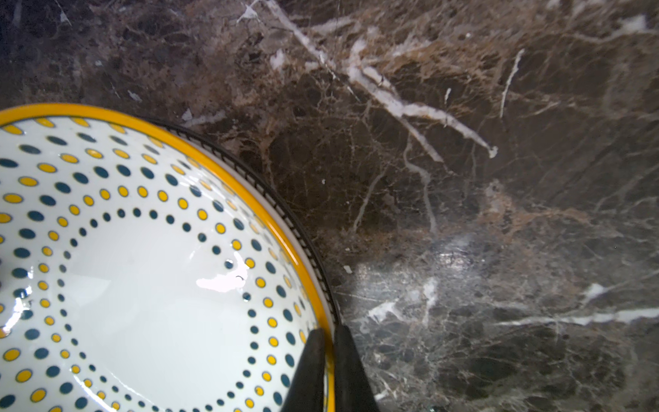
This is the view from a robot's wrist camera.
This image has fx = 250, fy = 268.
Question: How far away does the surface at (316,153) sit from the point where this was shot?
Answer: About 136 millimetres.

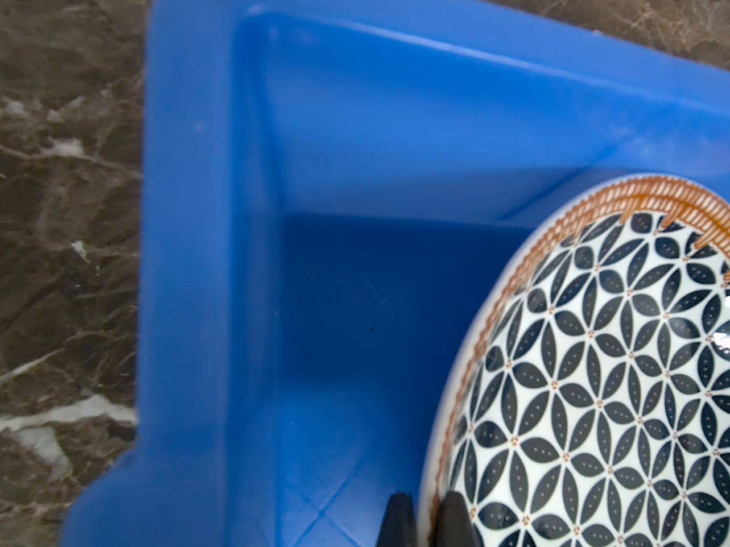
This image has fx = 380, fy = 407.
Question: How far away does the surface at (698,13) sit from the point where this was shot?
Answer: About 227 millimetres.

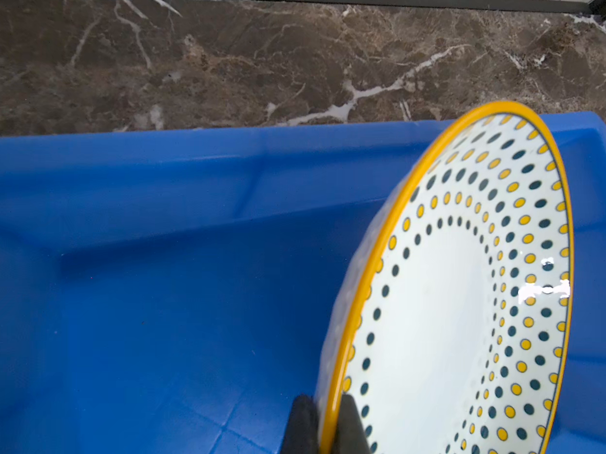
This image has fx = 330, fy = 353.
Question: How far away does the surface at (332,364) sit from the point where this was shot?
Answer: About 79 millimetres.

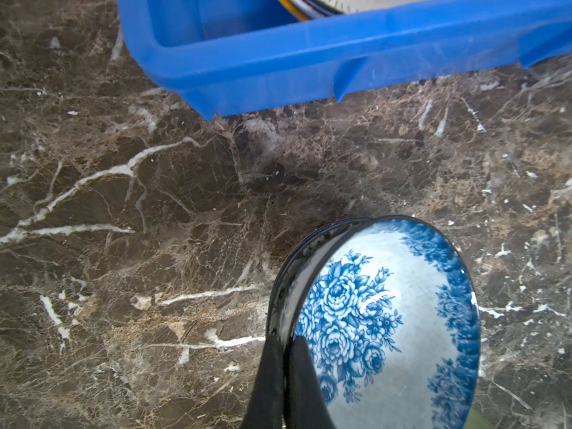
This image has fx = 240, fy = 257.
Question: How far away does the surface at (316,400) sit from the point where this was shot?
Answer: About 64 millimetres.

